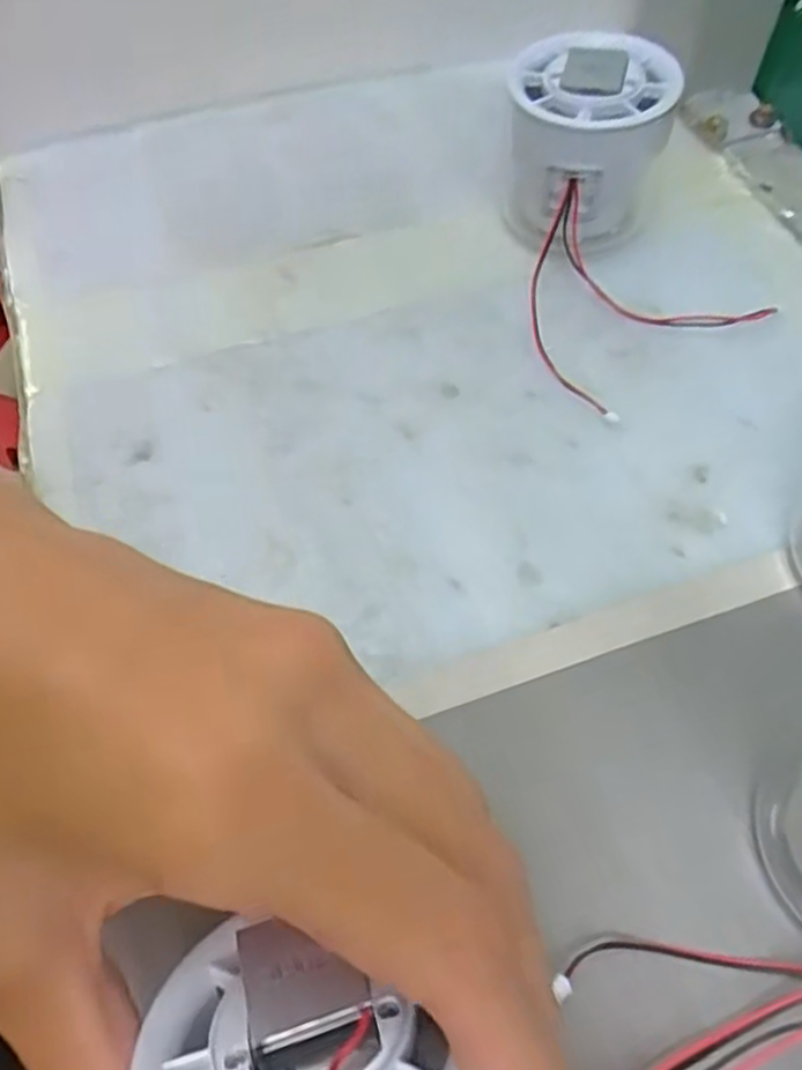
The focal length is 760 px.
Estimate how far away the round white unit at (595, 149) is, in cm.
27.1
